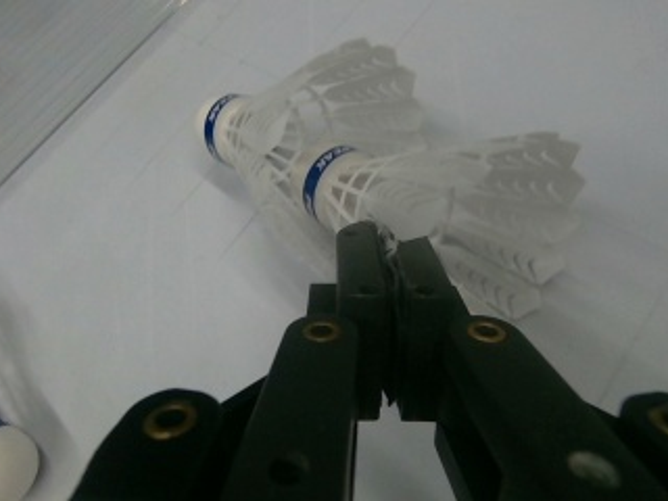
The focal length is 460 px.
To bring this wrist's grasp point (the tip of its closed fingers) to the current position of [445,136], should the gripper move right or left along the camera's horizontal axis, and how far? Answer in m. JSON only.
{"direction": "right", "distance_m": 0.028}

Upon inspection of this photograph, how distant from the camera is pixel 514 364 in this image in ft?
0.210

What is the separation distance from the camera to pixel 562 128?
147 millimetres

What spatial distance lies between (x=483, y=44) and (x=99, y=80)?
0.181 meters

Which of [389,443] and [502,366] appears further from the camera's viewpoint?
[389,443]

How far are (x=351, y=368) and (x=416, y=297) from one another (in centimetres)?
2.0

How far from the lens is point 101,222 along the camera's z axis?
18.7 cm

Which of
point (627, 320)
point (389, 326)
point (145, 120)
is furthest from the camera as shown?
point (145, 120)

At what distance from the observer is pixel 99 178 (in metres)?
0.198

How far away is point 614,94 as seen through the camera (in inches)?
5.78

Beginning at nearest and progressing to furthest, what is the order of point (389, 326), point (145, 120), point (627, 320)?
point (389, 326) < point (627, 320) < point (145, 120)

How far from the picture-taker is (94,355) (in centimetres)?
16.1

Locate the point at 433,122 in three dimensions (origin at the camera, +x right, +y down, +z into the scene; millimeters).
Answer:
(36, -46, 162)

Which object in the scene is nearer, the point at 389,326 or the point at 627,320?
the point at 389,326

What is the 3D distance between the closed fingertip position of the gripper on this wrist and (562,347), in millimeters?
55

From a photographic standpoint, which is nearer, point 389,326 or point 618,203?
point 389,326

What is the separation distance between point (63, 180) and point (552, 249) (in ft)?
0.657

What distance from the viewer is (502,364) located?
0.064m

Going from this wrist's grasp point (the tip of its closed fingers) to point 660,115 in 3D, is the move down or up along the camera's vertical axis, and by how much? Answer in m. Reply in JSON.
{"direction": "up", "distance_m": 0.049}

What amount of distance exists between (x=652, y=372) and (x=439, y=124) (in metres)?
0.100

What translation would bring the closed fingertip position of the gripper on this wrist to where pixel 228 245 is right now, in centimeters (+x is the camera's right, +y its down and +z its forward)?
(-4.9, -0.8, 5.3)

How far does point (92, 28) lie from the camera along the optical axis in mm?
246

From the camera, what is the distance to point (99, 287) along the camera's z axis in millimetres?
173

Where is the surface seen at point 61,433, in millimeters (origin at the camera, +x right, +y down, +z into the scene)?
(-91, 61, 152)

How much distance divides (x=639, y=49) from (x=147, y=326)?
0.194 m

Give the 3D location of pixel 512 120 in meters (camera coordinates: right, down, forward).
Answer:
(0.061, -0.045, 0.154)

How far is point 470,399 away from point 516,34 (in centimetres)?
15.5
